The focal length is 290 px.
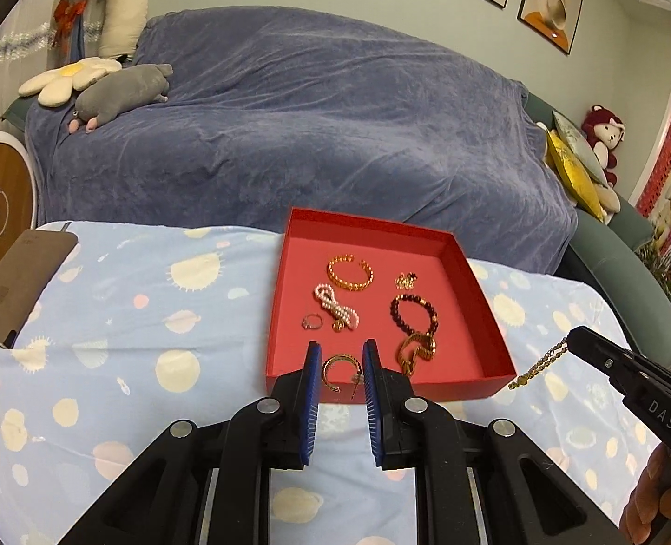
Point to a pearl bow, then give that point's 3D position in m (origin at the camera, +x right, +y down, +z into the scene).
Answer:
[335, 309], at (0.000, 0.040, 0.309)

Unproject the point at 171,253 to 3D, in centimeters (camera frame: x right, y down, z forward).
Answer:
(-20.9, -2.5, 32.6)

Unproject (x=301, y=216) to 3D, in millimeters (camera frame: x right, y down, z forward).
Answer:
(-46, -75, 378)

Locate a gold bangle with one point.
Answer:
[350, 273]

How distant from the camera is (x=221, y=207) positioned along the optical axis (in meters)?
0.768

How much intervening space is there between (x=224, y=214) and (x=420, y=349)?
68.8 centimetres

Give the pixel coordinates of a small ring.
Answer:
(312,323)

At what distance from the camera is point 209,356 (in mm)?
245

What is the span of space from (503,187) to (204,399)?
103.7 centimetres

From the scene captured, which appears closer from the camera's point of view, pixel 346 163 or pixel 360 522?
pixel 360 522

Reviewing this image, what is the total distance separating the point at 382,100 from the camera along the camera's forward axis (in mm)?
986

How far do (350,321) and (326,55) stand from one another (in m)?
1.105

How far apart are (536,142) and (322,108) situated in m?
1.114

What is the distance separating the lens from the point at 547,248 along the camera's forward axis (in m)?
0.936

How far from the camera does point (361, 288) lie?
34.9cm

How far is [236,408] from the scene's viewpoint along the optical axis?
0.216 meters

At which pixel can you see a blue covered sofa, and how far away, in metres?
(296,121), 0.832 metres

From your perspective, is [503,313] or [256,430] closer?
[256,430]

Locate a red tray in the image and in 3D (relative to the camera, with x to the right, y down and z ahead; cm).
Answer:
[491, 325], at (17.7, 6.0, 28.9)

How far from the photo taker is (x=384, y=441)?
6.6 centimetres

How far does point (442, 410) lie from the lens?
0.072 metres

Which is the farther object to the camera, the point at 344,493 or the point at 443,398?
the point at 443,398

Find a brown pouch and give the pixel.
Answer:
(17, 274)
